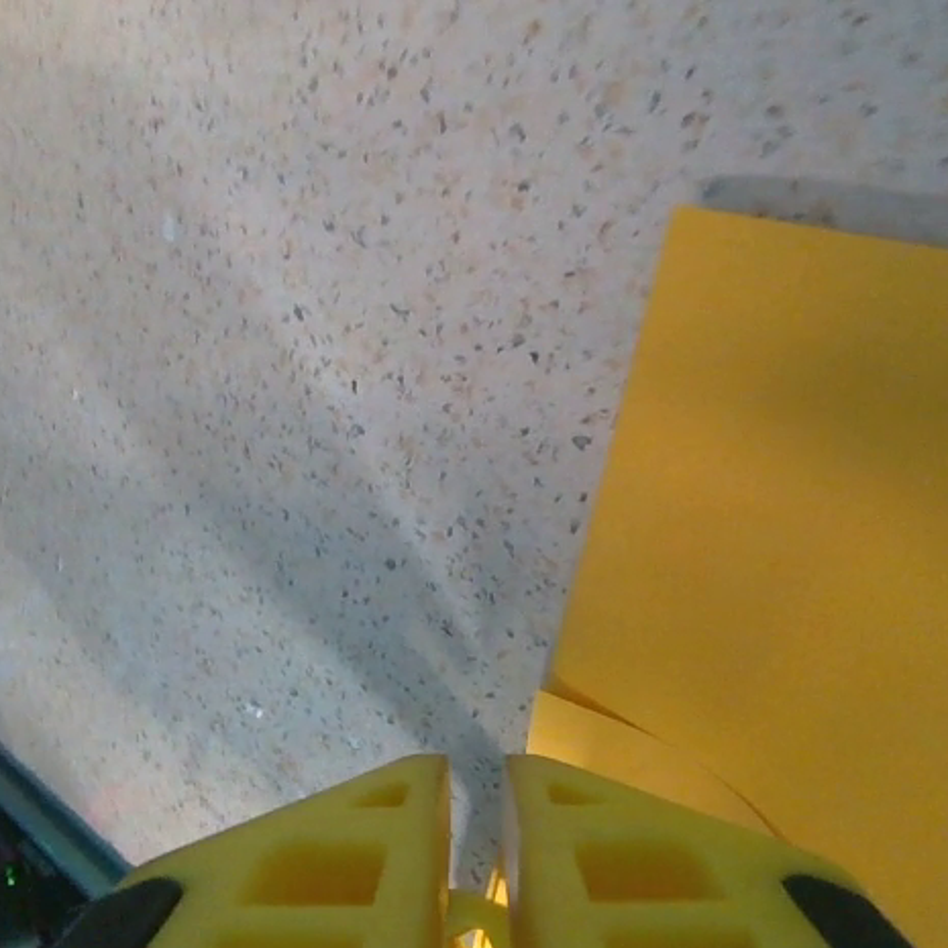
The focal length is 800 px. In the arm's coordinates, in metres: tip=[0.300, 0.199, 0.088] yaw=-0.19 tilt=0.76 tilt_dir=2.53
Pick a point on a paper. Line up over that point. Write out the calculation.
Paper: at (849, 571)
Going straight down, the gripper lands at: (734, 630)
Offset right in the image ≈ 0.020 m
Offset up in the image ≈ 0.014 m
Image right, in the arm's axes = (cos(yaw), sin(yaw)) = (cos(-0.19), sin(-0.19)) = (0.982, -0.189)
Image up, in the arm's axes = (-sin(yaw), cos(yaw)) = (0.189, 0.982)
Move = offset right · image right + offset up · image up = 0.020 · (0.982, -0.189) + 0.014 · (0.189, 0.982) = (0.022, 0.010) m
Goal = tip + move = (0.300, 0.199) + (0.022, 0.010) = (0.322, 0.209) m
Length of the move = √(0.022² + 0.010²) = 0.024 m
Lined up before moving (within 0.02 m)? 0.024 ≥ 0.02, so no
